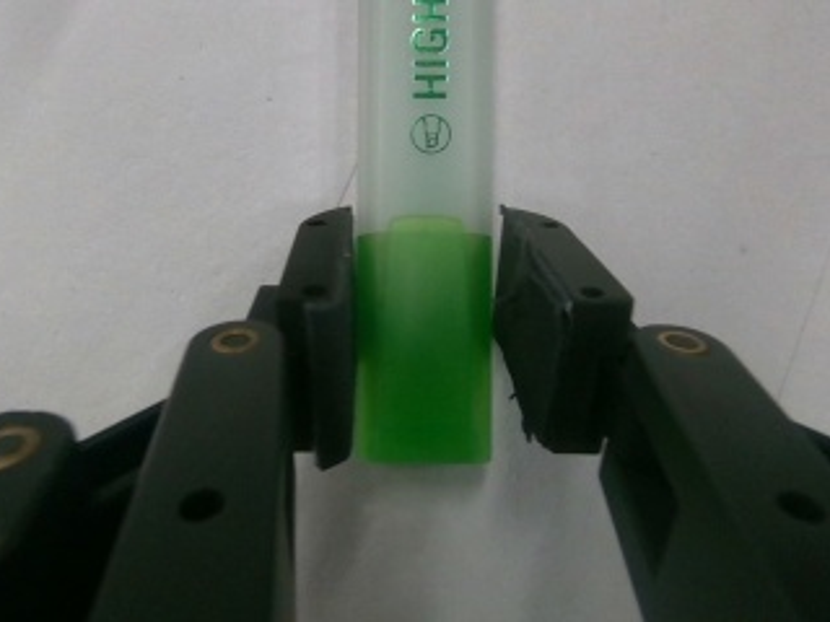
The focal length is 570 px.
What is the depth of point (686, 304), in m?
0.107
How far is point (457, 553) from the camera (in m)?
0.105
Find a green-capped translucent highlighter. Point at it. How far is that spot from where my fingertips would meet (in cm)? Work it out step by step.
Where the fingertips would meet: at (414, 286), depth: about 10.8 cm
Green-capped translucent highlighter: at (424, 37), depth: about 9.5 cm
Forward = object depth - fingertip depth = 9.5 - 10.8 = -1.3 cm
Right of the fingertips: about 0.1 cm
Down from the fingertips: about -4.2 cm
Distance = sqrt(forward^2 + right^2 + down^2) = sqrt((-1.3)^2 + 0.1^2 + (-4.2)^2) = 4.4 cm
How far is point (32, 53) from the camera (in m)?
0.113
